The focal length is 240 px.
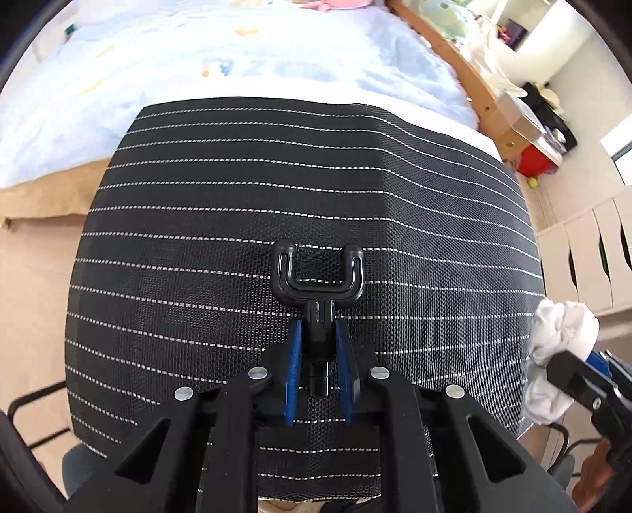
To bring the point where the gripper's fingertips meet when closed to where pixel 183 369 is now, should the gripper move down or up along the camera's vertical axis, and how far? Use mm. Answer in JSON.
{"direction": "down", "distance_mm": 21}

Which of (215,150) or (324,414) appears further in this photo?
(215,150)

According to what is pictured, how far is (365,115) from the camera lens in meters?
0.18

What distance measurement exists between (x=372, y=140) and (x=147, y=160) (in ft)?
0.58

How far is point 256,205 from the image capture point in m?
0.14

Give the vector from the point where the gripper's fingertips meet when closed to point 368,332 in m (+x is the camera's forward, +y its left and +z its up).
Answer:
(0.000, -0.028, -0.001)

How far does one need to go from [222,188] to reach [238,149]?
0.03 meters

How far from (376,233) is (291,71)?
0.910 feet

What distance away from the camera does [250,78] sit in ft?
0.59

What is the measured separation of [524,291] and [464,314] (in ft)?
0.29

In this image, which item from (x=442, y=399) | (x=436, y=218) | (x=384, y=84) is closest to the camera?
(x=442, y=399)

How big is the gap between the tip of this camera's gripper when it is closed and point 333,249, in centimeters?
4.8

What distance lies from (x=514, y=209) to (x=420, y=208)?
14.0 centimetres

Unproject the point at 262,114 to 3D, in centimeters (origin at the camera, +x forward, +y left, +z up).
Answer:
(16.5, 4.6, 12.4)

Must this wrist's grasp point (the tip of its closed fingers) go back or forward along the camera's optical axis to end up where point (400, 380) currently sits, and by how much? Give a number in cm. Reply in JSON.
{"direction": "back", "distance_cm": 5.7}

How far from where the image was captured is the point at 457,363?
138 mm

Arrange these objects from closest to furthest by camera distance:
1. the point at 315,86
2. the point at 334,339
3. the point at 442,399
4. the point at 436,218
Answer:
1. the point at 442,399
2. the point at 334,339
3. the point at 436,218
4. the point at 315,86

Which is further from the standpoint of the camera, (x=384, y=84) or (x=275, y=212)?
(x=384, y=84)

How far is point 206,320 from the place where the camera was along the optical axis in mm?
120

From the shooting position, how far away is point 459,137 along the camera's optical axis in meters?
0.20

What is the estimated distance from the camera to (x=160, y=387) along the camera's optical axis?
0.342 feet

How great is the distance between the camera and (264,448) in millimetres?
106

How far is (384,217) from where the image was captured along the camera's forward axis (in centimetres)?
15.1

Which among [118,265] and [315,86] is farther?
[315,86]

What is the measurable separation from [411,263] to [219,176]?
139 mm

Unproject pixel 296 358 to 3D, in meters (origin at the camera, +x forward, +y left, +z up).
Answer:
(0.093, 0.009, -0.036)

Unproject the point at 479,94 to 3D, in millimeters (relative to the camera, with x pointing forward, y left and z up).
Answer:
(262, -269, 290)
